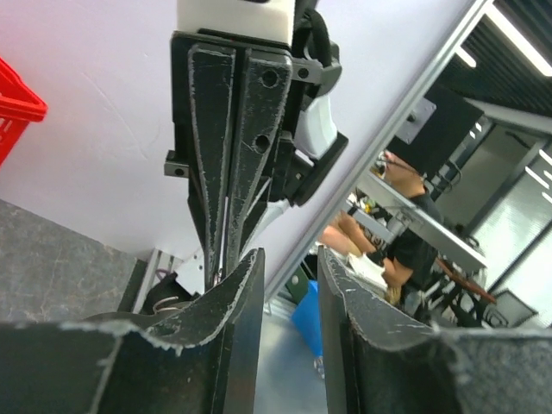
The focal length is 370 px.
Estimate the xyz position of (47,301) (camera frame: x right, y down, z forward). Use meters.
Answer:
(-0.348, 0.144, 0.581)

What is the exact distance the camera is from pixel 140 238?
84.0 centimetres

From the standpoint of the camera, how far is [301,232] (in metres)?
0.882

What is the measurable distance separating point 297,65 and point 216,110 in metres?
0.051

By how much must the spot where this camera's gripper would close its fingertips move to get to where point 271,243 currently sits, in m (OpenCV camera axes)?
(-0.016, 0.067, 0.732)

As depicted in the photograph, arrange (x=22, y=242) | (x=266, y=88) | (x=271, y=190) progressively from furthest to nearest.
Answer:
(x=22, y=242), (x=271, y=190), (x=266, y=88)

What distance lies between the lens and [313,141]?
1.574 ft

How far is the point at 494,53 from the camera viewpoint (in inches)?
153.95

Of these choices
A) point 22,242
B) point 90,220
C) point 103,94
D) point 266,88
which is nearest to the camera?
point 266,88

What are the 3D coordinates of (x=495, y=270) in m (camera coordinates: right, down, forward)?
(2.608, 0.754, 4.274)

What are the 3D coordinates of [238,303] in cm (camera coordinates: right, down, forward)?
(-0.9, 2.3, 8.9)

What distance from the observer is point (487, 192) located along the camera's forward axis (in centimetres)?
466.5

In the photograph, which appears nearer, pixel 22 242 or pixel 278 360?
pixel 22 242

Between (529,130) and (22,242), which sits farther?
(529,130)

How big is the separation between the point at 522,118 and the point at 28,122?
17.821ft

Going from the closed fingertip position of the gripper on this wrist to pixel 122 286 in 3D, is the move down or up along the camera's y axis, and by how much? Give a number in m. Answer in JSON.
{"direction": "down", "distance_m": 0.129}

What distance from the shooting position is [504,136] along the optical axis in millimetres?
4863

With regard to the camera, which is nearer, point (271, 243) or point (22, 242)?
point (22, 242)

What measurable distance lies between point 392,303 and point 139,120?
130.7 cm

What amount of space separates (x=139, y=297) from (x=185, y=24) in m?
0.611

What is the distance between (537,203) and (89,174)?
16.155 feet

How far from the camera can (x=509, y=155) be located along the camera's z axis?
15.369 ft

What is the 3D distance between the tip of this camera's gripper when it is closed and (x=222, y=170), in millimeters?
65

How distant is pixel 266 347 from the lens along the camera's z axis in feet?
2.578

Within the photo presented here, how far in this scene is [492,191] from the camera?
4.613 meters

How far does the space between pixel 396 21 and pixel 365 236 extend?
3.261ft

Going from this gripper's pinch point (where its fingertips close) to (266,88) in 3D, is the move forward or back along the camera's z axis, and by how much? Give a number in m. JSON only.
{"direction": "forward", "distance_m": 0.035}
